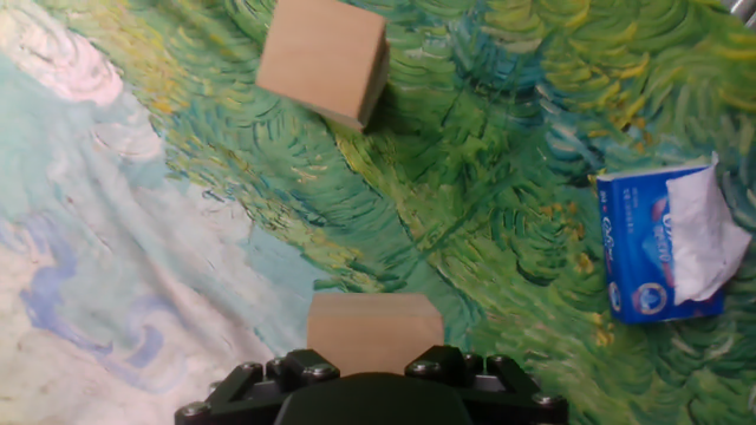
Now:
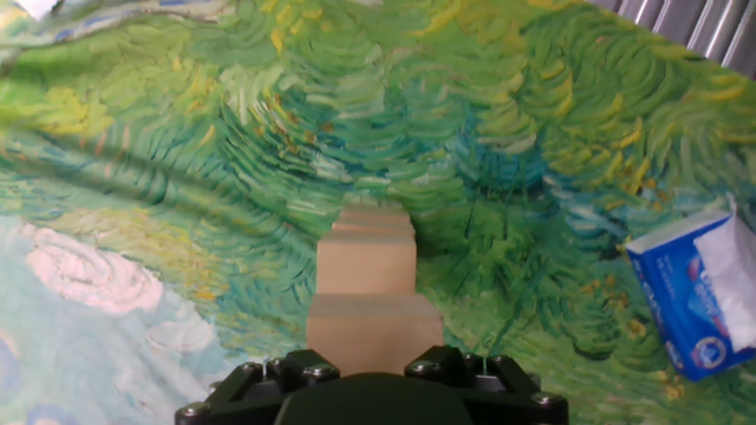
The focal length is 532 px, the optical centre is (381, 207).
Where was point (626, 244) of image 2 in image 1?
[598, 176]
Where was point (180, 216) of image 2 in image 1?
[159, 18]
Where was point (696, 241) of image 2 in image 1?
[669, 182]
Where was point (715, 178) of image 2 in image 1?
[704, 136]
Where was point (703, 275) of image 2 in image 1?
[666, 218]
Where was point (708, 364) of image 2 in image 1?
[645, 309]
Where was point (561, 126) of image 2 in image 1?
[568, 39]
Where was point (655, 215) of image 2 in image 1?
[635, 156]
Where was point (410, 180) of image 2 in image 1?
[402, 49]
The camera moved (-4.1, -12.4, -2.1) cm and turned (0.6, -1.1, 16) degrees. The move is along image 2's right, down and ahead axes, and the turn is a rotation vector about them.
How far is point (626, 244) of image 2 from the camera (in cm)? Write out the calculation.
Match in image 1: (598, 176)
Lens distortion: small
Without the rotation = (598, 176) rotated by (-0.6, 1.1, -16) degrees = (593, 121)
Disparity in y = 121 - 244 = -123 px
Pixels from centre = 121 - 207 = -86 px
Depth = (focal length · move down - pixels from centre · move ahead) / disparity = (532 · (-12.4) - (-86) · (-2.1)) / (-123) = (-6596.8 - 180.6) / (-123) = -6777.4 / (-123) = 55.1 cm
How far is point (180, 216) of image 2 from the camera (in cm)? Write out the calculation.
Match in image 1: (159, 18)
Lens distortion: small
Without the rotation = (159, 18) rotated by (-0.6, 1.1, -16) degrees = (129, 92)
Disparity in y = 92 - 216 = -124 px
Pixels from centre = 92 - 207 = -115 px
Depth = (focal length · move down - pixels from centre · move ahead) / disparity = (532 · (-12.4) - (-115) · (-2.1)) / (-124) = (-6596.8 - 241.5) / (-124) = -6838.3 / (-124) = 55.1 cm
